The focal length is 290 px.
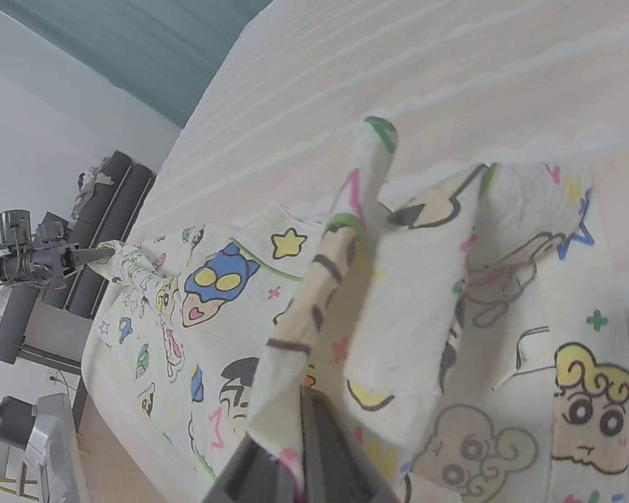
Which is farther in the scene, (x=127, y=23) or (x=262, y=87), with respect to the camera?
(x=127, y=23)

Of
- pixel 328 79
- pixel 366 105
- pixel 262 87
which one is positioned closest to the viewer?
pixel 366 105

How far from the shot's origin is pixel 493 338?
0.352ft

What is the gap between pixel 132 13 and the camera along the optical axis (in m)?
1.25

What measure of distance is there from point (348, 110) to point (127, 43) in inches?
84.68

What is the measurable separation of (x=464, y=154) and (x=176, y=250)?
342mm

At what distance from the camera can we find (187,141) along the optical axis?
664 millimetres

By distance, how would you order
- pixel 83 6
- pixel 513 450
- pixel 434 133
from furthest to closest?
1. pixel 83 6
2. pixel 434 133
3. pixel 513 450

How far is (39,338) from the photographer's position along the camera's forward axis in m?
1.46

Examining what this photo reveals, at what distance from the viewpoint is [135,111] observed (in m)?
1.88

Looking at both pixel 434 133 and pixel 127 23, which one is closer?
pixel 434 133

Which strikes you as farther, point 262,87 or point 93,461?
point 93,461

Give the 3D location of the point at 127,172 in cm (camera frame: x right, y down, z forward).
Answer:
(-136.9, -58.3, 184.5)

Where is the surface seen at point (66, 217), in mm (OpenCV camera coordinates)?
(-1810, -242, 1683)

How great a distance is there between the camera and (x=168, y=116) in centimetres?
209.2

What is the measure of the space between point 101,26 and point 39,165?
1072 mm

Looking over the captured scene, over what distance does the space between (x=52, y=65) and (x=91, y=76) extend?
1.008 ft

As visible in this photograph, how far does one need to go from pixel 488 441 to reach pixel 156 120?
2598 millimetres

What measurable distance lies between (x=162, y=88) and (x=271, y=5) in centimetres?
137.9

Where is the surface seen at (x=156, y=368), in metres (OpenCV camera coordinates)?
(-0.153, 0.116, 0.250)

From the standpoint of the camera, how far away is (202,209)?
14.69 inches

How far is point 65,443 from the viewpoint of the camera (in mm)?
282

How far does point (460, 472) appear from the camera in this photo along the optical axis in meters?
0.09
